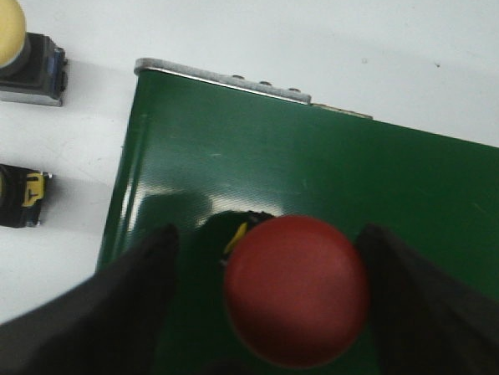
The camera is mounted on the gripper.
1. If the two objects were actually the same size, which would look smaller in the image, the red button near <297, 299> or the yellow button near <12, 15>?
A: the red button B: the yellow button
B
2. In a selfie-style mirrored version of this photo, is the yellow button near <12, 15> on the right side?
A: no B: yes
B
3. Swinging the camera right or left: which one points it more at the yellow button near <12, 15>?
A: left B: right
A
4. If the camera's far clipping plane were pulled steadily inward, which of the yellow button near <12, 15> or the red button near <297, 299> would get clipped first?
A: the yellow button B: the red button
A
